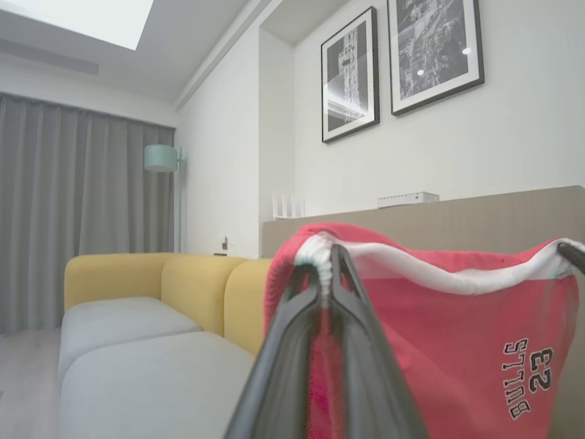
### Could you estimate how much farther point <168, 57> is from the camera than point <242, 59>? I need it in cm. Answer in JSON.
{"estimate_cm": 52}

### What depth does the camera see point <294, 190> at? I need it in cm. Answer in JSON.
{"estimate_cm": 205}

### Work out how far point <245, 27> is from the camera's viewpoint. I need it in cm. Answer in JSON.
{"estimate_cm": 211}

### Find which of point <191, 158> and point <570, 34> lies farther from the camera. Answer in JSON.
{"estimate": "point <191, 158>"}

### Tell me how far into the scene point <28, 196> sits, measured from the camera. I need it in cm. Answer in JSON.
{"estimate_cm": 286}

